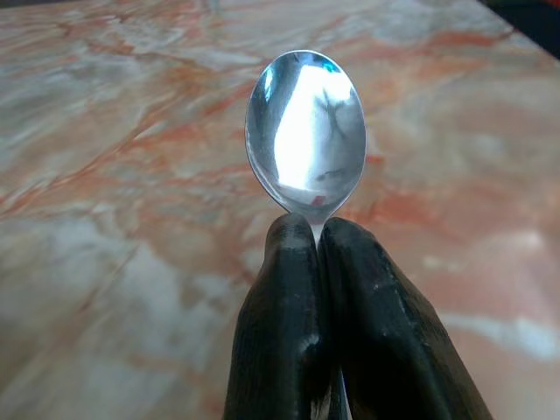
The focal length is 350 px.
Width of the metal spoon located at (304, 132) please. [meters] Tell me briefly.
Edge to edge, the metal spoon located at (304, 132) spans 0.048 m.
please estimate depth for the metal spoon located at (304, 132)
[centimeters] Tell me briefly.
Along the camera's viewing axis, the metal spoon located at (304, 132) is 11.8 cm out.
